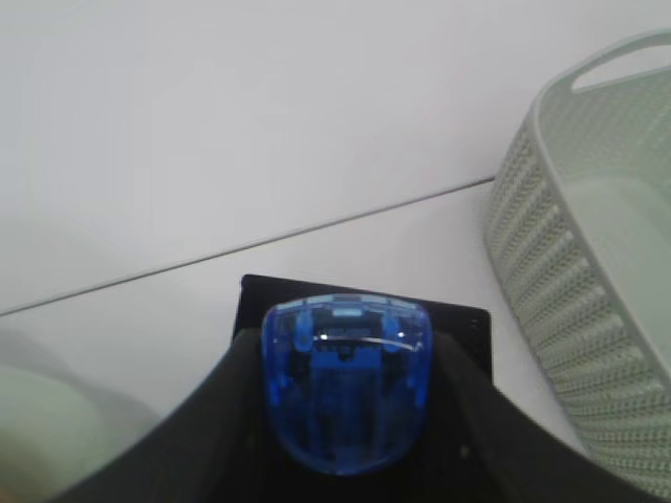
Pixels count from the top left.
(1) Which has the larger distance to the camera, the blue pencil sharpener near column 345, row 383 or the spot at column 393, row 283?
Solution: the spot at column 393, row 283
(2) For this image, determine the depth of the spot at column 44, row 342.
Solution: 22.9 centimeters
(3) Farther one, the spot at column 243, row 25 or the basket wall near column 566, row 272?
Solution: the spot at column 243, row 25
